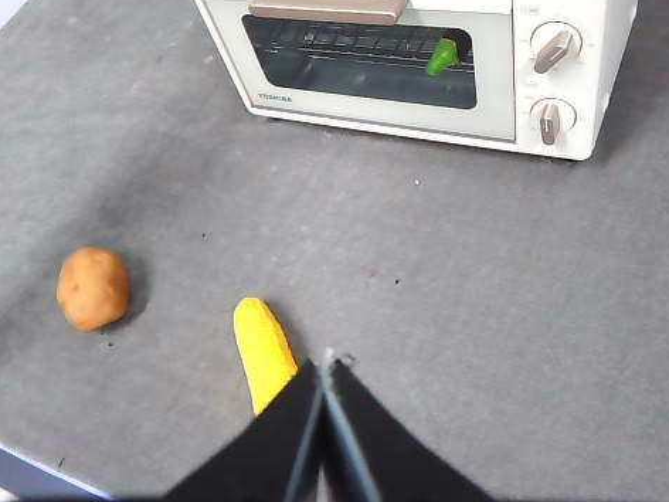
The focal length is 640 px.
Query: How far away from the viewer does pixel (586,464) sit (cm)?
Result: 45.2 cm
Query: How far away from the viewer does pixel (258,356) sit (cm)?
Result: 51.5 cm
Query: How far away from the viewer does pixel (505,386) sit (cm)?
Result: 49.6 cm
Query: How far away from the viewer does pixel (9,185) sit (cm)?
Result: 77.8 cm
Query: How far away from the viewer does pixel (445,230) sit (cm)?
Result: 59.1 cm
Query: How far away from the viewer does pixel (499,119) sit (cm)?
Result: 56.8 cm
